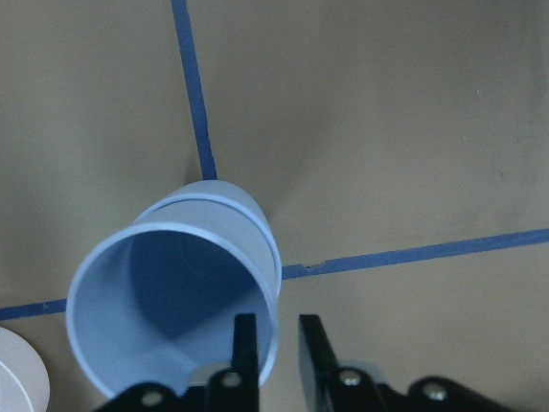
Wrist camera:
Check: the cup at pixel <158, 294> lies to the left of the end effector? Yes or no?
yes

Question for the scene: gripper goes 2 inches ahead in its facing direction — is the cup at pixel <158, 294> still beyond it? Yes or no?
yes

